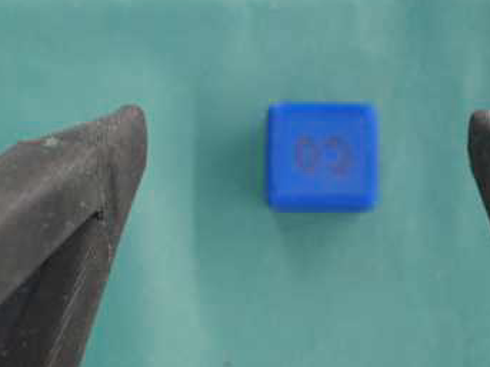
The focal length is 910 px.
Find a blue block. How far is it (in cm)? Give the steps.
Position in the image: (322, 157)
Endpoints: (266, 157), (377, 157)
Size in pixels = 377 - 266 = 111 px
Actual size ≈ 3.9 cm
Depth = focal length * actual size / size in pixels = 910 * 3.9 / 111 = 32.0 cm
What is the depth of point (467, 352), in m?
0.35
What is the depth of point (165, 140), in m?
0.36
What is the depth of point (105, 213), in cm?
14.7
